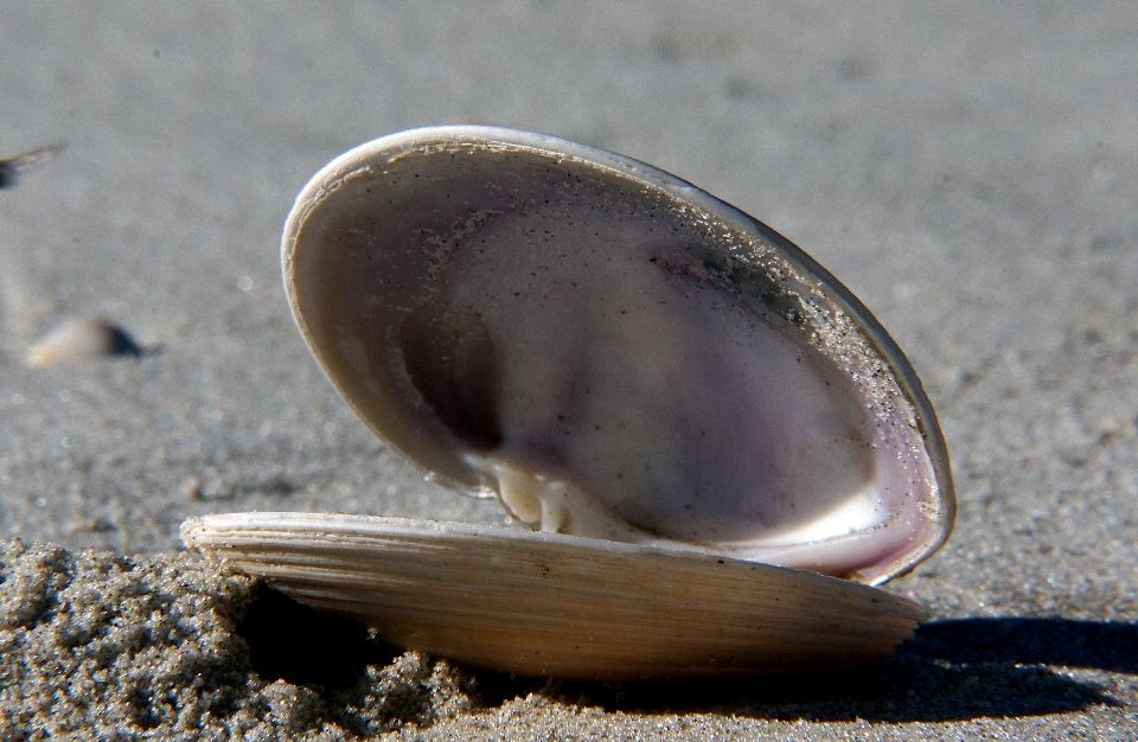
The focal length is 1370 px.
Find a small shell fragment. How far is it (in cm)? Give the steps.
Pixel: (561, 596)
Edges: (187, 543), (905, 638)
Size in pixels = √((905 - 187)² + (638 - 543)²) = 724 px
Actual size ≈ 5.5 cm
Depth = focal length · actual size / size in pixels = 1370 · 5.5 / 724 = 10.4 cm
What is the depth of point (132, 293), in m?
0.192
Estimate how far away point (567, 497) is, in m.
0.127
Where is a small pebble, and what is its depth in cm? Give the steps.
Pixel: (82, 343)
Edges: (29, 351), (130, 337)
Size in pixels = √((130 - 29)² + (351 - 337)²) = 102 px
Actual size ≈ 1.3 cm
Depth = focal length · actual size / size in pixels = 1370 · 1.3 / 102 = 17.5 cm
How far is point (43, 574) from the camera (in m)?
0.104
